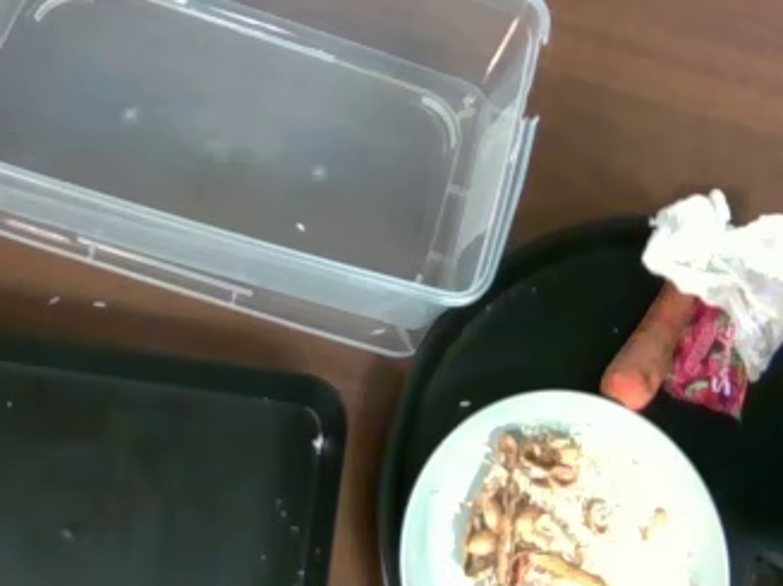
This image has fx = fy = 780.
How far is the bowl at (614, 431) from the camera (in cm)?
44.7
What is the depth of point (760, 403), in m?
0.486
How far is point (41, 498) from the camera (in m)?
0.408
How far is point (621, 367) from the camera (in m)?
0.449
